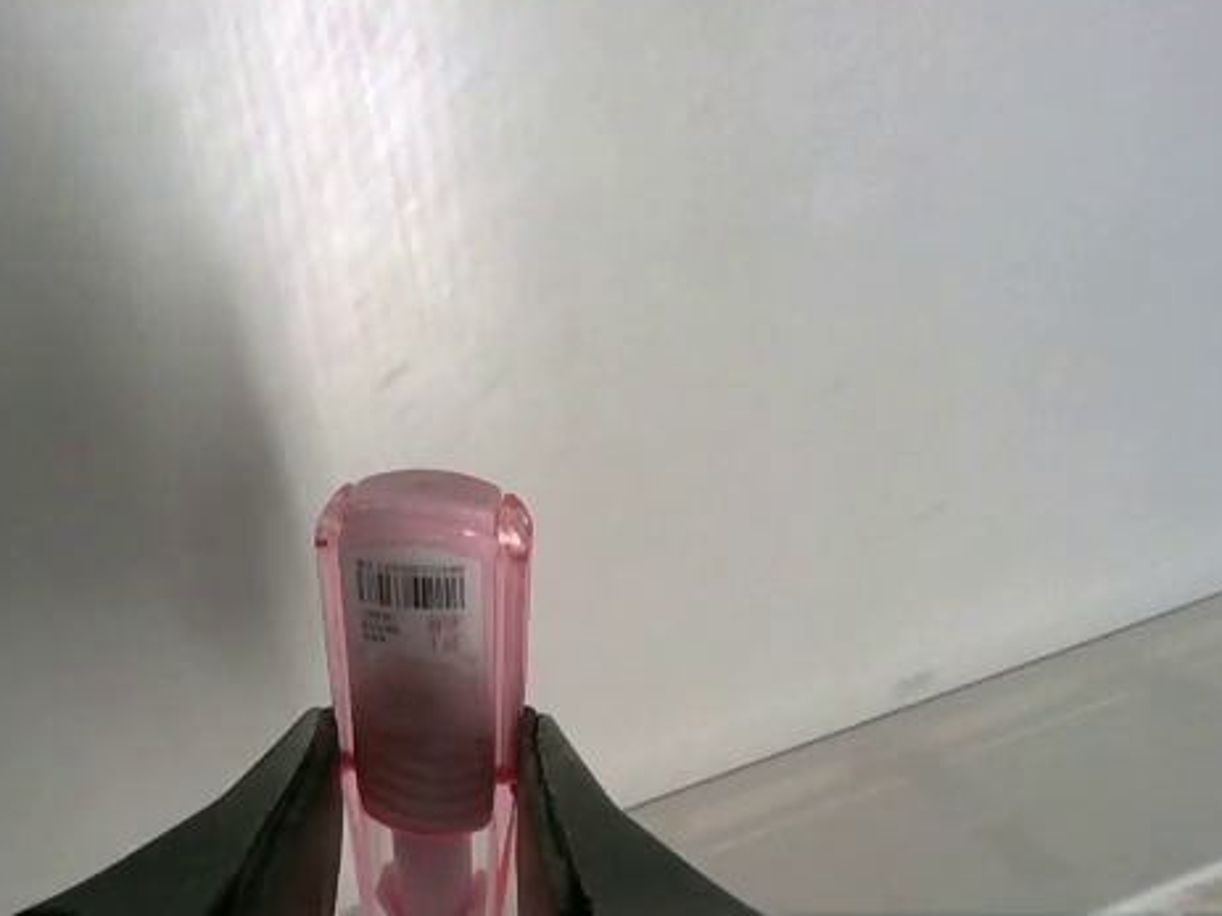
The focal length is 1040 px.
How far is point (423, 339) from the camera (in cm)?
23.2
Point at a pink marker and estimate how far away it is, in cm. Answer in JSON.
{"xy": [426, 553], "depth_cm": 12.2}
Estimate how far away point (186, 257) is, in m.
0.21
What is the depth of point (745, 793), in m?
0.30
